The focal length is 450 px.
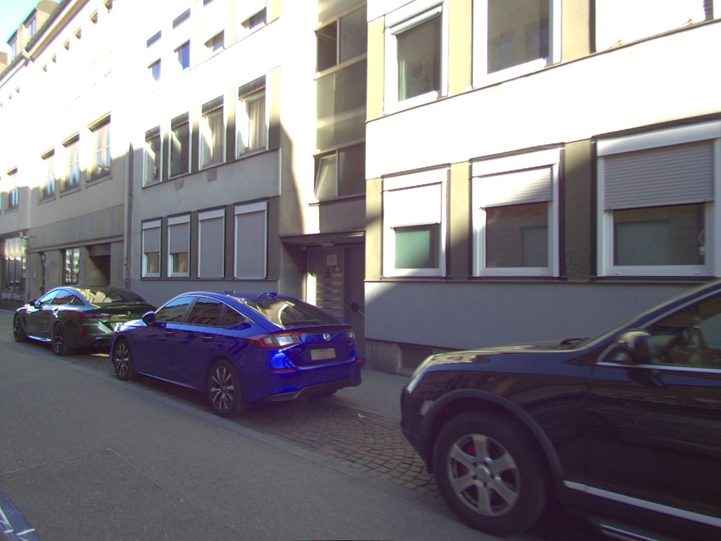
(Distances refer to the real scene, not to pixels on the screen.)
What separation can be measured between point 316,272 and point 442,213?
144 inches

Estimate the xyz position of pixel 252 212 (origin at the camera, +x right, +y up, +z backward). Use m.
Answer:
(-2.36, 1.24, -9.77)

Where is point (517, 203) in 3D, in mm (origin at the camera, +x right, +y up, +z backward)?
(2159, 897, -6274)

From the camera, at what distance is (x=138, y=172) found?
532 inches

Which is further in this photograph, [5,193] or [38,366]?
[5,193]

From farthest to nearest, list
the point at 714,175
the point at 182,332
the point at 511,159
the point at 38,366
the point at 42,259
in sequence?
the point at 42,259, the point at 38,366, the point at 511,159, the point at 182,332, the point at 714,175

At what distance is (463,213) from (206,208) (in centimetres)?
691

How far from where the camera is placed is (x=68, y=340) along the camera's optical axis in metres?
8.64

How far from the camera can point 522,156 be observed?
6072 millimetres

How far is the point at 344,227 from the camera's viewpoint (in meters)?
9.07

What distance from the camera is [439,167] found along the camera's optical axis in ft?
22.5

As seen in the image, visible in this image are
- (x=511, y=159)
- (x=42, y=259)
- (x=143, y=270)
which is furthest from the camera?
(x=42, y=259)

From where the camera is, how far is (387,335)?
738cm

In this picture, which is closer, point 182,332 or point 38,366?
point 182,332

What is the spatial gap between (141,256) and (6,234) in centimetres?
1574

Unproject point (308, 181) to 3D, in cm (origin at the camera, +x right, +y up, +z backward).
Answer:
(-113, 188, -979)

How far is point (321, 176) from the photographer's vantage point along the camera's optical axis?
1008 cm

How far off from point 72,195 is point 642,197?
19236 mm

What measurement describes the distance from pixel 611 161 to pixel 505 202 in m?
1.31

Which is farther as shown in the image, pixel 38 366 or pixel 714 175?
pixel 38 366

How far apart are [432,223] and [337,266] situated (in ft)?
9.26

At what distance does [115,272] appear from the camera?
47.6ft

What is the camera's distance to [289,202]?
9.38 meters
